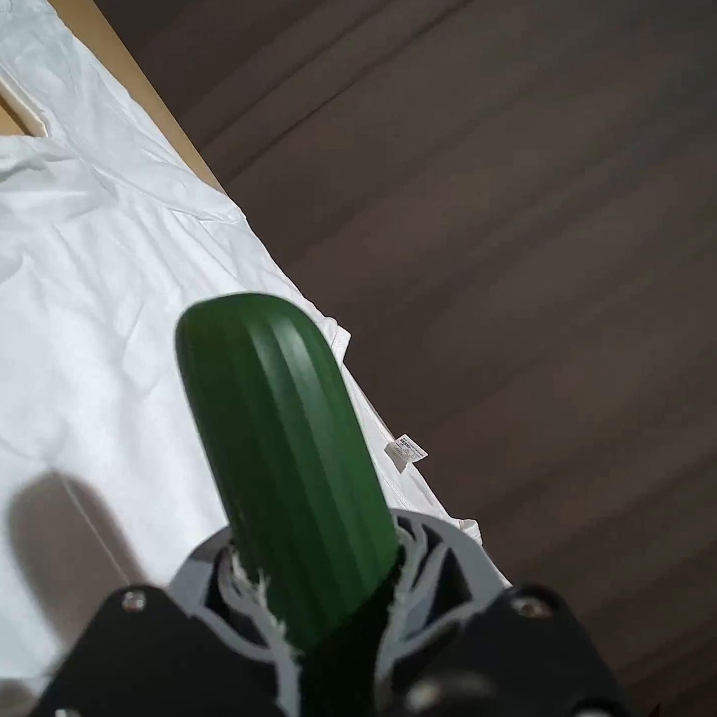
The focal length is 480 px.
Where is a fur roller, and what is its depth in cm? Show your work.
Pixel: (289, 466)
Endpoints: (232, 537), (379, 487)
Size in pixels = sqrt((379 - 232)**2 + (537 - 487)**2) = 155 px
True size ~ 3.0 cm
Distance = focal length * true size / size in pixels = 480 * 3.0 / 155 = 9.3 cm
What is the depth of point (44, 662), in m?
0.086
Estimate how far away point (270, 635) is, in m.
0.078
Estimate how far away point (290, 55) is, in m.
0.912
